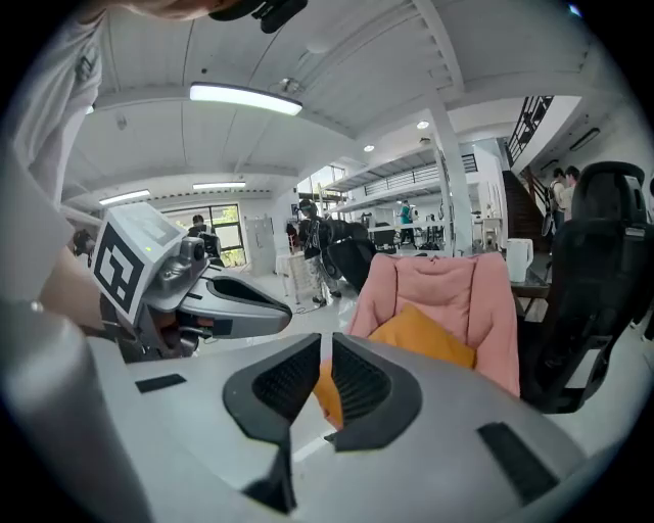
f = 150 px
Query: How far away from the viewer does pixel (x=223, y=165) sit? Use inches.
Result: 109.7 in
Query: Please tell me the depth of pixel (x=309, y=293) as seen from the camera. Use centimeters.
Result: 260.3 cm
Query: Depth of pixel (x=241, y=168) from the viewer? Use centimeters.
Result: 304.0 cm
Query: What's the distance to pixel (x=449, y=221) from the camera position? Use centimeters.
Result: 140.0 cm
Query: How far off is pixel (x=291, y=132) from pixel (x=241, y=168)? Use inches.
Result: 60.0 in
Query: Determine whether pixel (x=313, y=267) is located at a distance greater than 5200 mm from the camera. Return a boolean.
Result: False
